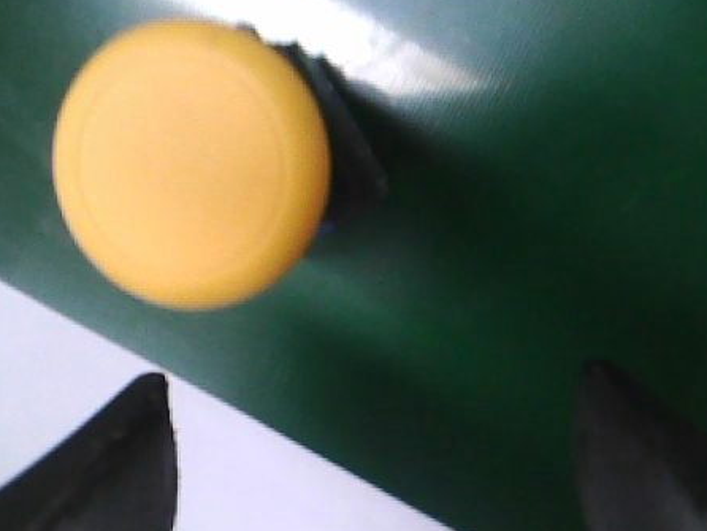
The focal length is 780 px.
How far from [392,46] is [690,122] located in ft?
0.218

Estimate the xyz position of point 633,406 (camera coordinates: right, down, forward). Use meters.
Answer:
(0.035, 0.017, 0.098)

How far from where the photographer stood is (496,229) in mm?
175

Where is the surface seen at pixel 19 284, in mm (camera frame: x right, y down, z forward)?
(-80, 4, 192)

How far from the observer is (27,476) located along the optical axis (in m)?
0.087

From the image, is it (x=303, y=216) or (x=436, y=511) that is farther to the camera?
(x=436, y=511)

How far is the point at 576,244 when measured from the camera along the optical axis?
0.569 ft

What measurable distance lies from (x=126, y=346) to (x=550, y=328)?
10.0cm

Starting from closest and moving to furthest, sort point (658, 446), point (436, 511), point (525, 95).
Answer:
point (658, 446), point (525, 95), point (436, 511)

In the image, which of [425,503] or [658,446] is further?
[425,503]

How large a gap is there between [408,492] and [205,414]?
3.96 inches

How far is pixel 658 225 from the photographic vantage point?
0.170 meters

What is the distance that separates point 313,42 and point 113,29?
0.046 metres

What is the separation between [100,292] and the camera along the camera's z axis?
0.621 ft

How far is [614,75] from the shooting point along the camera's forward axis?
165 millimetres

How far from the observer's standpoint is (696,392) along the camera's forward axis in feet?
0.578

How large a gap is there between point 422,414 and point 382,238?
0.043m

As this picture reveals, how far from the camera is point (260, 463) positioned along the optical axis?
26.8cm

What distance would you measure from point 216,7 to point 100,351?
0.454 ft

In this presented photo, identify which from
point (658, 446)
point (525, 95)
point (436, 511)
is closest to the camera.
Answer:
point (658, 446)

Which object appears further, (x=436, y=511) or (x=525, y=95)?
(x=436, y=511)

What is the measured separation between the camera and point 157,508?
0.350 feet

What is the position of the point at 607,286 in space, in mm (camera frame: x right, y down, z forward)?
(57, 5, 174)
